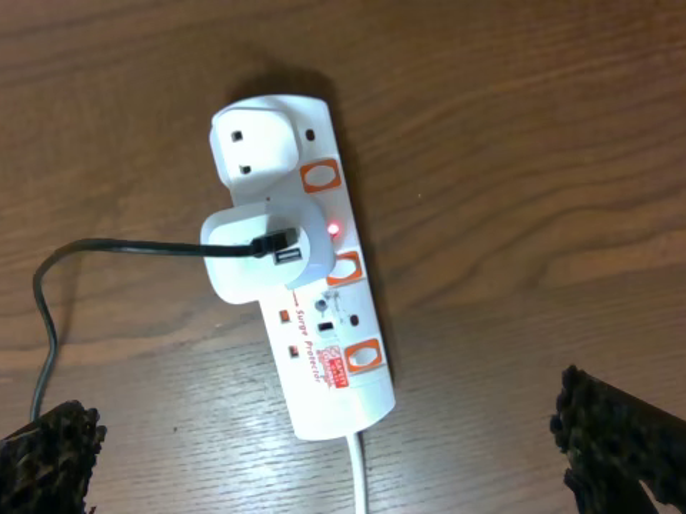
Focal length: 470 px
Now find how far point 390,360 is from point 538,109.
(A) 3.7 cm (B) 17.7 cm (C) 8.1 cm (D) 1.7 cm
B
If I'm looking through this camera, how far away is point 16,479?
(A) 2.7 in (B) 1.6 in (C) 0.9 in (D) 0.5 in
A
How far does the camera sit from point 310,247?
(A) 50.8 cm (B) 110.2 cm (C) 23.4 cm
C
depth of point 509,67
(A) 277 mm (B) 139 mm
A
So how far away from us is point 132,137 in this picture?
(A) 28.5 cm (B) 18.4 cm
A
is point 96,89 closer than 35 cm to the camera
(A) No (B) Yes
B
